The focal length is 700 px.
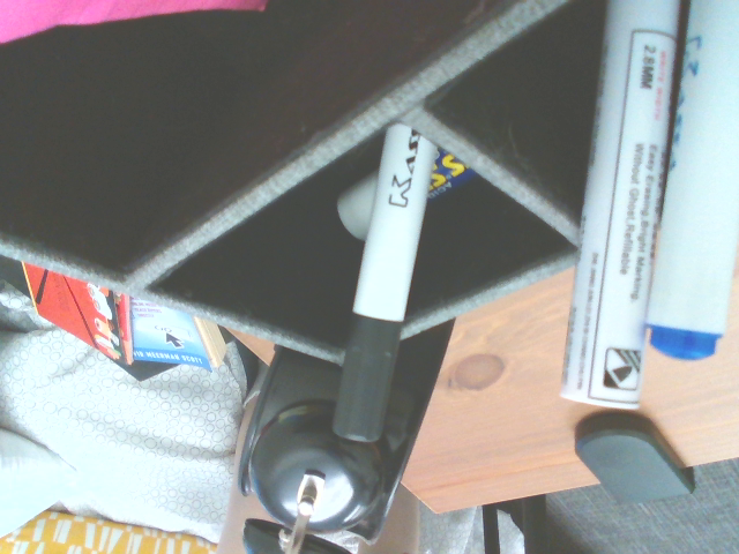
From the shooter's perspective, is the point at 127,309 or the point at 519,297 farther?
the point at 127,309

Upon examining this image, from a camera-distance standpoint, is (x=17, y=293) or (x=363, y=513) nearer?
(x=363, y=513)

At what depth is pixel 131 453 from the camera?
3.446ft

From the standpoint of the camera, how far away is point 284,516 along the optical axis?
214 millimetres

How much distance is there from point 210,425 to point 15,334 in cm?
30.2

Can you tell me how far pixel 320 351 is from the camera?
0.680 ft

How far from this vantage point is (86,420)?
3.353 ft

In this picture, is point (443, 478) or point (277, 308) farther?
point (443, 478)

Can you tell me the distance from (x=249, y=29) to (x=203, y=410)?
2.949 ft

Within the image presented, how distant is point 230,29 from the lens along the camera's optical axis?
0.226m

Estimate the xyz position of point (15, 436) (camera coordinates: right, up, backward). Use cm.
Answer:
(-52.8, -24.7, -105.1)

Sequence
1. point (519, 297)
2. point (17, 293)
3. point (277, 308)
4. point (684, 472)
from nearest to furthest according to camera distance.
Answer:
point (277, 308)
point (519, 297)
point (684, 472)
point (17, 293)

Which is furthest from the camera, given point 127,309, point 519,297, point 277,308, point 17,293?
point 17,293

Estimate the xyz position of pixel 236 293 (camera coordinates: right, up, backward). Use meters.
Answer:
(-0.038, -0.006, -0.195)

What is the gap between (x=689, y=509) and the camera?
149.2cm

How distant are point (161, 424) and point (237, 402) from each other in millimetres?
118

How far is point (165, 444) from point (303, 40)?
3.065 ft

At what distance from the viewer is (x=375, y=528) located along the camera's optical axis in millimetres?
243

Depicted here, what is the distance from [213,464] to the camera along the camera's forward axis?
1060 millimetres

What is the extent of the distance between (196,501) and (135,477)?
10.3 cm

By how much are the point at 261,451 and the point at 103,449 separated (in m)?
0.938

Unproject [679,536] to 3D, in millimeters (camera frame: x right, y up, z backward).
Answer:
(687, -591, -1574)

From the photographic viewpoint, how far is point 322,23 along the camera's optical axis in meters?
0.216
